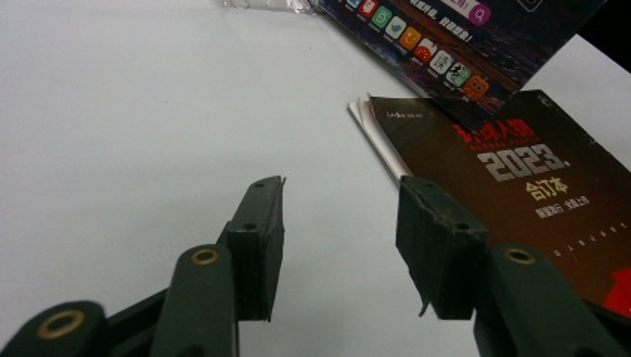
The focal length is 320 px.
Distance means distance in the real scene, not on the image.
the spot at pixel (x=484, y=51) to the spot at pixel (x=323, y=220) straight line: 16.6cm
depth at the spot at pixel (x=387, y=232): 15.9cm
true distance the spot at pixel (x=387, y=232) to the spot at pixel (x=115, y=15): 21.3cm
farther from camera (the spot at pixel (x=484, y=51) vs the spot at pixel (x=323, y=220)): The spot at pixel (x=484, y=51)
the spot at pixel (x=115, y=15) range from camera: 20.3cm
the spot at pixel (x=34, y=302) observed depth: 10.1cm
